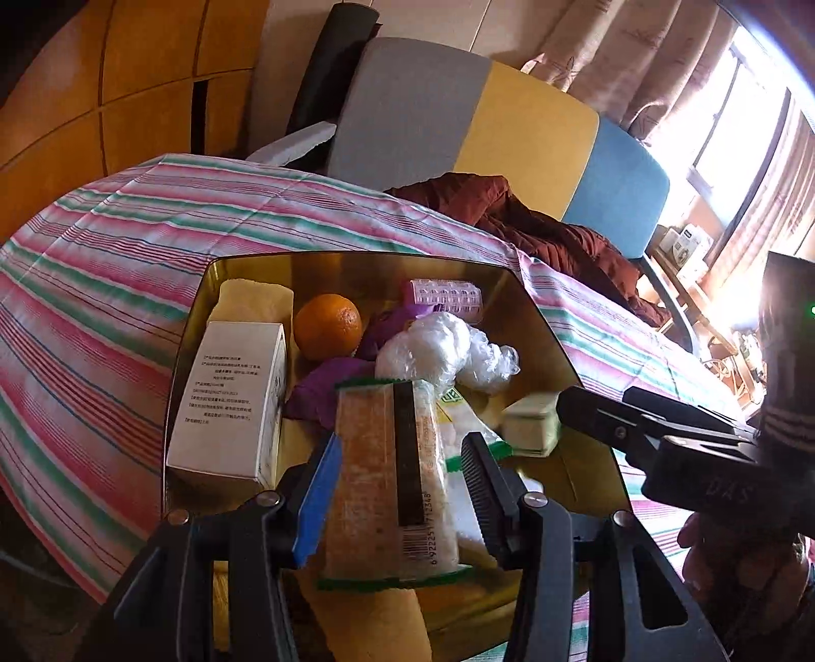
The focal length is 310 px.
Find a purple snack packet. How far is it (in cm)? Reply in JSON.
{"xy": [312, 401], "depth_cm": 17.0}
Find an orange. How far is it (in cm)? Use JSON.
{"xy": [326, 325], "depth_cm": 20.7}
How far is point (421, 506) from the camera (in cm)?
11.9
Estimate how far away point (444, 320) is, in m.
0.20
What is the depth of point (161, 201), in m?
0.32
